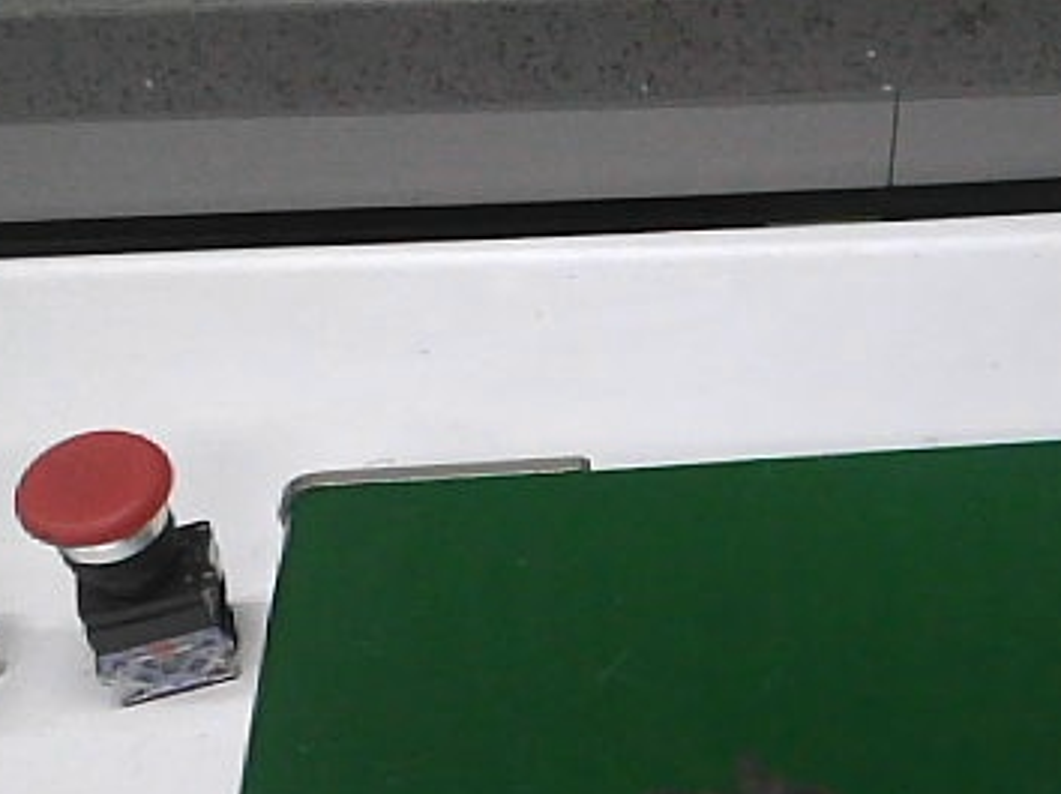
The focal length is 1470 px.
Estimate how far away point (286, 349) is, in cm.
51.5
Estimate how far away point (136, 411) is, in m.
0.496
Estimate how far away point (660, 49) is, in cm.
49.3
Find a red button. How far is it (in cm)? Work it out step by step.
Position in the image: (94, 489)
Edge pixels: (16, 489), (169, 489)
Span in the image = 169 - 16 = 153 px
Actual span ≈ 3.8 cm
Distance from the camera = focal length * actual span / span in the image = 1470 * 3.8 / 153 = 36.5 cm
